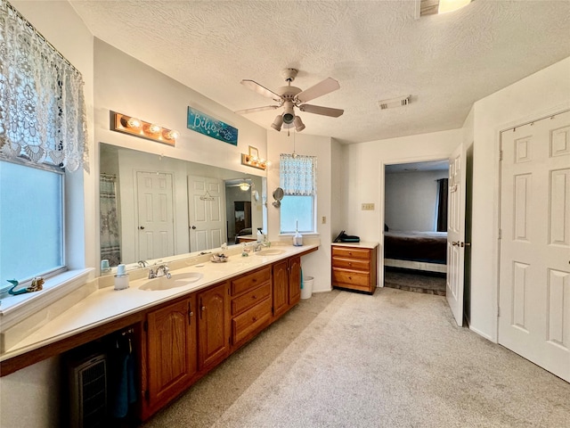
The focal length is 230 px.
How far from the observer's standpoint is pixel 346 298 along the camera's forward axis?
349 cm

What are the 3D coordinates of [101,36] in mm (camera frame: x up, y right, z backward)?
(1223, -1260, -1580)

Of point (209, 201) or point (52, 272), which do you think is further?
point (209, 201)

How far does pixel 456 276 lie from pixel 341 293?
61.5 inches

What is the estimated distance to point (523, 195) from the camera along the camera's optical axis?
2072mm

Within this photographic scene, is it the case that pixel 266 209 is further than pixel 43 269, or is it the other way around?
pixel 266 209

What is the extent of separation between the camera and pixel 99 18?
56.5 inches

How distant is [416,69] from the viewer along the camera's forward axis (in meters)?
1.94

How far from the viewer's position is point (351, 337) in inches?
95.3

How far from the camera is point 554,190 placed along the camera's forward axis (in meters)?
1.88

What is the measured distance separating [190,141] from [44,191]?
1.23 meters

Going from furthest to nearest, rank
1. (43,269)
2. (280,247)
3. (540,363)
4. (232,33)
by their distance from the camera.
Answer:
(280,247), (540,363), (232,33), (43,269)

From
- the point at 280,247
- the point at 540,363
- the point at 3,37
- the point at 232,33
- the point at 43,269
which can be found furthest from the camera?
the point at 280,247

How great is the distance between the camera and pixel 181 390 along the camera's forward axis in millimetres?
1566

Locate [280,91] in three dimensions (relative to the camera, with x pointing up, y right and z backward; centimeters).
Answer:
(99, -3, -186)

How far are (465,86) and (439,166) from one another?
4.23 metres

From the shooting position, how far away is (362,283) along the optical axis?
11.8ft

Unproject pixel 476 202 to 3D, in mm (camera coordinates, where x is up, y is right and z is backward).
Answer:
(120, 2061, -2465)

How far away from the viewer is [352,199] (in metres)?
4.21

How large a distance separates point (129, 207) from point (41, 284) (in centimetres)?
83

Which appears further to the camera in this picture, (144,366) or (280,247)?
(280,247)

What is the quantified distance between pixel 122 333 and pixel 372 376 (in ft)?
6.03

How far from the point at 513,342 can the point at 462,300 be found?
1.73ft
